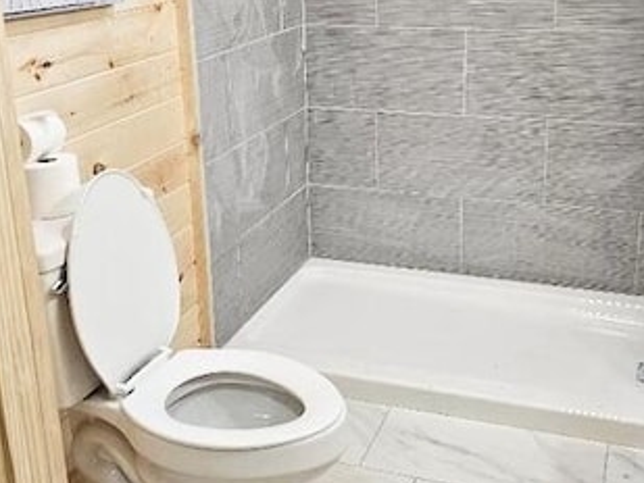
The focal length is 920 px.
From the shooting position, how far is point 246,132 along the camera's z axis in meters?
2.81

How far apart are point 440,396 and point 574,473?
0.42 meters

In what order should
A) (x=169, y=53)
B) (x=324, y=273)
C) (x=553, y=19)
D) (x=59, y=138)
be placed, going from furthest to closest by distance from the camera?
(x=324, y=273)
(x=553, y=19)
(x=169, y=53)
(x=59, y=138)

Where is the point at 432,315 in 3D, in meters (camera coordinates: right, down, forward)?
(0.38, 0.25, 3.14)

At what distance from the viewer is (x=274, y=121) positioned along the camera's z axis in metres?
2.99

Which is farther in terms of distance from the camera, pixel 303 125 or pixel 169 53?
pixel 303 125

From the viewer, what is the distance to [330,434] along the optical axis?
6.03 feet

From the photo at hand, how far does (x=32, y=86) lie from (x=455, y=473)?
139 cm

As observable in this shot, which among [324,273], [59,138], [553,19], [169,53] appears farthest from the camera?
[324,273]

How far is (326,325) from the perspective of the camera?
3.14 meters

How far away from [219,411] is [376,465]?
547 mm

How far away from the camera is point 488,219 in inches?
124

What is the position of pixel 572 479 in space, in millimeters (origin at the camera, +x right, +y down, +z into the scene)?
(627, 595, 2334)

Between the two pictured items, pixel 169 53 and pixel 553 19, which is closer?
pixel 169 53

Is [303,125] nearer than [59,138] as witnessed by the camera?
No

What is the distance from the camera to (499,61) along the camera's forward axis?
2.92 metres

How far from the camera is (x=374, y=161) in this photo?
3.22 metres

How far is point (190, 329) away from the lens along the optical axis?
8.64 feet

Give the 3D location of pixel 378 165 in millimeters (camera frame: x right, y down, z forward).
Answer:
(199, -269, 3223)

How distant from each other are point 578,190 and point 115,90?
1.58 metres

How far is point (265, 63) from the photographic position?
2.88m

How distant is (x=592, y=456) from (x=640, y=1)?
134 centimetres

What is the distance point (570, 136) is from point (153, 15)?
1405mm
